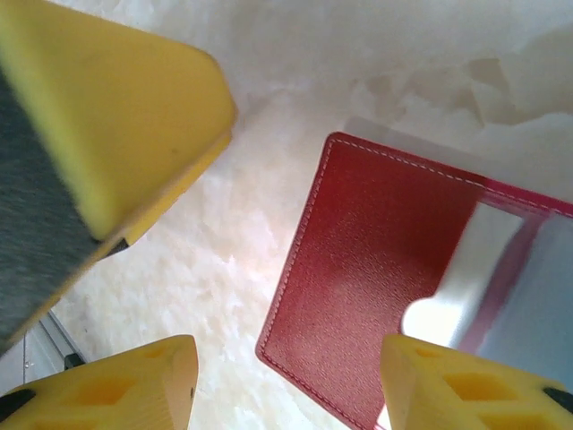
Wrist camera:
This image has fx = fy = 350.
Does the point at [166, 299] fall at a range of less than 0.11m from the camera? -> No.
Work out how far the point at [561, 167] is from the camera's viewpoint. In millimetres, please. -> 98mm.
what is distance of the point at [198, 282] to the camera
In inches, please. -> 8.7in.
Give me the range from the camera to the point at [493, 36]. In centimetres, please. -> 10.8cm.
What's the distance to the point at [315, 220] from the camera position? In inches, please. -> 5.9in.
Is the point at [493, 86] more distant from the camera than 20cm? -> No.
